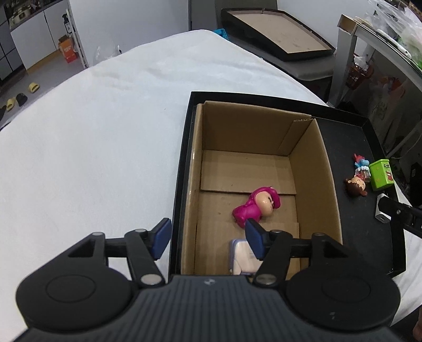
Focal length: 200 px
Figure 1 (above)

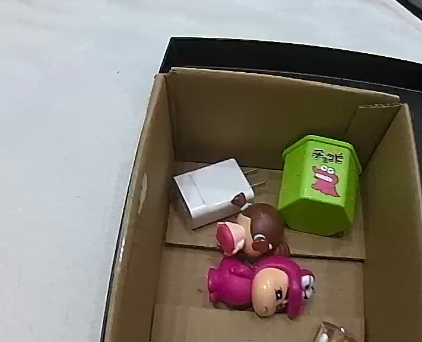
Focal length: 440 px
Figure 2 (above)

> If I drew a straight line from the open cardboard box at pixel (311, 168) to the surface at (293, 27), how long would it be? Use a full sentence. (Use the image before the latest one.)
A straight line from the open cardboard box at pixel (311, 168) to the surface at (293, 27) would be 0.859 metres long.
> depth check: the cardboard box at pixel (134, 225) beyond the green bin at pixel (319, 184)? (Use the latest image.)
No.
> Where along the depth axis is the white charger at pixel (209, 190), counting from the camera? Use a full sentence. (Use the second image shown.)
The depth of the white charger at pixel (209, 190) is 0.296 metres.
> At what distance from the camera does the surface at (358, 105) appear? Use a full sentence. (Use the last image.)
The z-distance from the camera to the surface at (358, 105) is 0.263 metres.
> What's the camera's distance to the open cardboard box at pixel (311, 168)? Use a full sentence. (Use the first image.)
The estimated depth of the open cardboard box at pixel (311, 168) from the camera is 0.226 metres.
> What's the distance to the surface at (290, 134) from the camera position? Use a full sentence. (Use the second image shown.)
From the lens, the surface at (290, 134) is about 0.297 metres away.
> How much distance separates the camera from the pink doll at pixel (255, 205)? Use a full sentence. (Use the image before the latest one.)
The pink doll at pixel (255, 205) lies at roughly 0.235 metres from the camera.
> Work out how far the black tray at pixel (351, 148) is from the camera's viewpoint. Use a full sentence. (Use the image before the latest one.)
Seen from the camera, the black tray at pixel (351, 148) lies at a depth of 0.329 metres.
